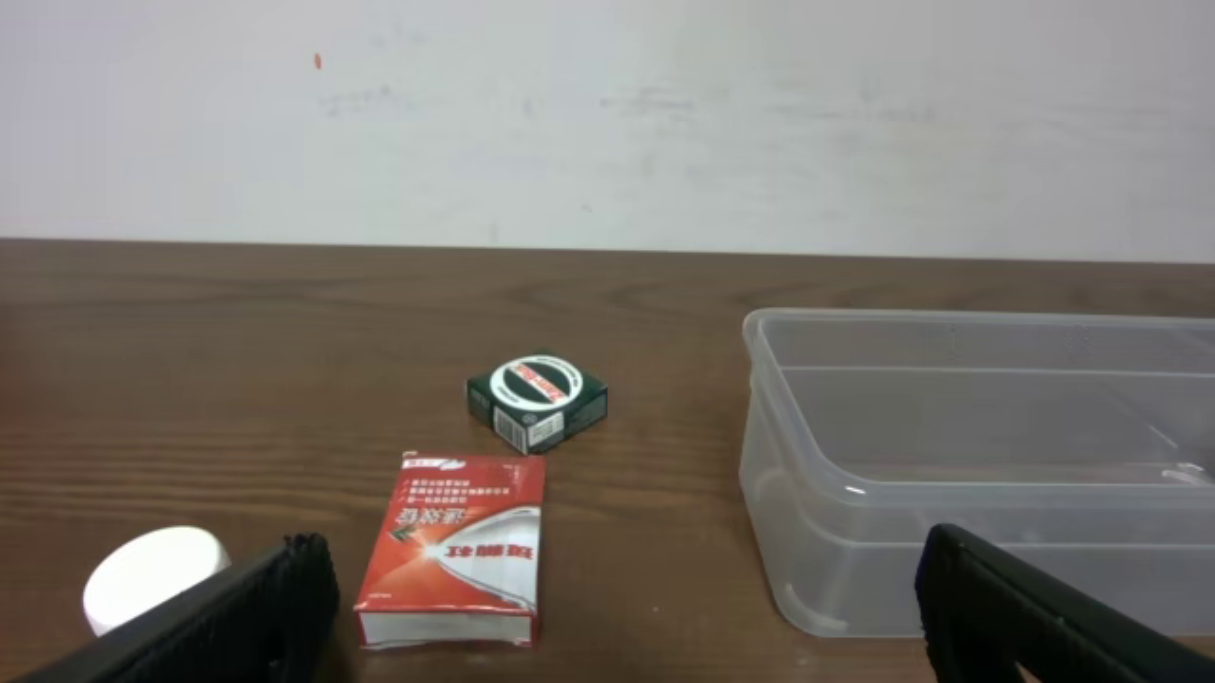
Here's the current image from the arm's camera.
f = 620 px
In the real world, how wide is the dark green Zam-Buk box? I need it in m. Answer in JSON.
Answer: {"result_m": 0.067}
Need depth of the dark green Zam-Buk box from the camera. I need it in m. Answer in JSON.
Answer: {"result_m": 0.363}
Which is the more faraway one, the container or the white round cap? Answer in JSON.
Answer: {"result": "container"}
